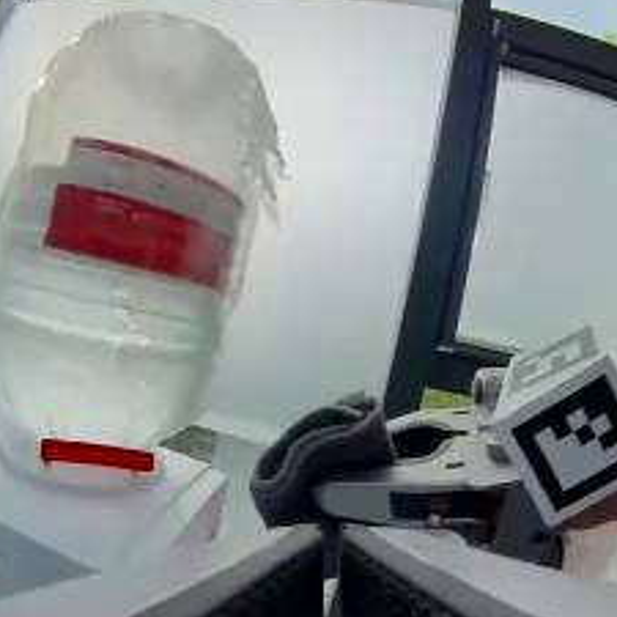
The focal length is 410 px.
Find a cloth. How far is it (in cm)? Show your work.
Position in the image: (341, 434)
Edge pixels: (259, 511), (383, 411)
Span in pixels = sqrt((383 - 259)^2 + (511 - 411)^2) = 159 px
Actual span: about 9.4 cm
Depth = focal length * actual span / span in pixels = 410 * 9.4 / 159 = 24.2 cm
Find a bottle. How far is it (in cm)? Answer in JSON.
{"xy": [141, 185], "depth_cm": 32.5}
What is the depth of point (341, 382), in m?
0.918
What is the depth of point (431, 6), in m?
0.948
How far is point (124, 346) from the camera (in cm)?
33.3
